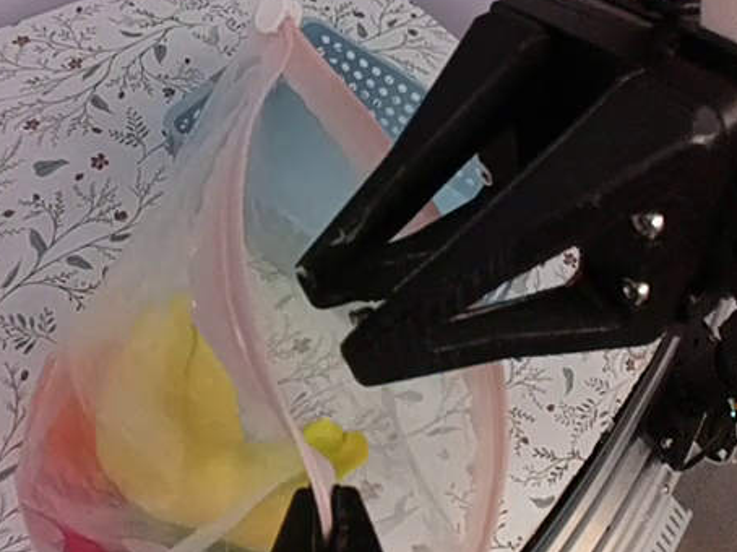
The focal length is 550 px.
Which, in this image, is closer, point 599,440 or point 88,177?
point 88,177

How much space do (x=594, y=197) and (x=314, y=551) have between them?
0.237ft

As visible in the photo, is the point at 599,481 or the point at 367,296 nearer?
the point at 367,296

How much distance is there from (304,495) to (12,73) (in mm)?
540

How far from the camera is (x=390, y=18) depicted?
66.8 cm

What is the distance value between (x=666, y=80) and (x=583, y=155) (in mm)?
23

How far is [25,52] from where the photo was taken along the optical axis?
455 millimetres

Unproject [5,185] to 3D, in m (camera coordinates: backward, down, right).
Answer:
(-0.391, -0.071, -0.304)

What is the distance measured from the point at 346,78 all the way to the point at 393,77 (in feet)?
0.170

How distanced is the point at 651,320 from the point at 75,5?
63.3cm

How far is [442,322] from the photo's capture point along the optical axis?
0.342 feet

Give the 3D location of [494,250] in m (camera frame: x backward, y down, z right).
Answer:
(-0.096, -0.004, 0.022)

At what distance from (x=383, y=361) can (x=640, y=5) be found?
9.6 cm

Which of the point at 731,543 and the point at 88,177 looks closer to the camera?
the point at 88,177

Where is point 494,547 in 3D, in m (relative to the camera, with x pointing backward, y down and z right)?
(-0.397, 0.215, 0.102)

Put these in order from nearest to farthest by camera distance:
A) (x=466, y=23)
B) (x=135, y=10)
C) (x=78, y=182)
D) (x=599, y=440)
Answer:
(x=78, y=182) → (x=599, y=440) → (x=135, y=10) → (x=466, y=23)

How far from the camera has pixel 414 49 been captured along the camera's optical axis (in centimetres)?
65.2

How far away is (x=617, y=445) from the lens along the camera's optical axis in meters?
0.482

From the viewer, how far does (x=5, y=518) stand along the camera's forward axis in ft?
0.950

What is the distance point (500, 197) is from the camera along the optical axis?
0.099m

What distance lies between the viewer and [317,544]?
0.078 meters

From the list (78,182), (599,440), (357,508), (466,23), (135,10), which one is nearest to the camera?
(357,508)

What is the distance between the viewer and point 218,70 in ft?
1.729
